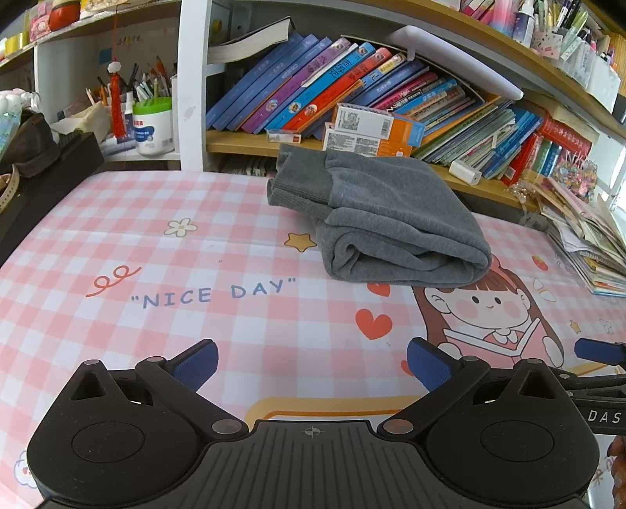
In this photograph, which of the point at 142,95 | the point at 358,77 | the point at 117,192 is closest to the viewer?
the point at 117,192

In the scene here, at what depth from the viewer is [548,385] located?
63 mm

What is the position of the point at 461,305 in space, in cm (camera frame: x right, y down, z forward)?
(15.7, 3.8, 28.3)

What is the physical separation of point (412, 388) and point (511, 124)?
1.811 feet

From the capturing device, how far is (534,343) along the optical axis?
25.3 cm

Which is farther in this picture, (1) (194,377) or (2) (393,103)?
(2) (393,103)

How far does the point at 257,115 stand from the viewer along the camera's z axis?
0.439 meters

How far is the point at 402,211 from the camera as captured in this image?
0.247 m

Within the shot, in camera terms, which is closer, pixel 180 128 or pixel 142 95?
pixel 180 128

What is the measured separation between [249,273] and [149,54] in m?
0.624

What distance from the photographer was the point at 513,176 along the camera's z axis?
501 mm

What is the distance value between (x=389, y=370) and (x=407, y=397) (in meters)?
0.028

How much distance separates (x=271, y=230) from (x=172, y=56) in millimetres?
526

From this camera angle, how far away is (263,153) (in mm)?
426

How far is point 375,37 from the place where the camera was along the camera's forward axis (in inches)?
14.94

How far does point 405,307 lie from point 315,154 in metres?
0.183

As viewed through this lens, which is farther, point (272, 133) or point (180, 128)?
point (272, 133)

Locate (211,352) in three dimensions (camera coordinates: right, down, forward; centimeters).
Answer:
(-4.6, 3.7, 12.1)

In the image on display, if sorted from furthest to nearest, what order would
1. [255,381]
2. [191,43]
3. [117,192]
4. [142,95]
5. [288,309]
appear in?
[142,95], [117,192], [191,43], [288,309], [255,381]

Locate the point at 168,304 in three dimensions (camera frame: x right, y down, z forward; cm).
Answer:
(-12.6, 3.0, 23.0)

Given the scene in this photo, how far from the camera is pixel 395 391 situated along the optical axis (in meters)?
0.202

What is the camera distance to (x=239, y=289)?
0.256m

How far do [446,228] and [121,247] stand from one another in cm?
33.8
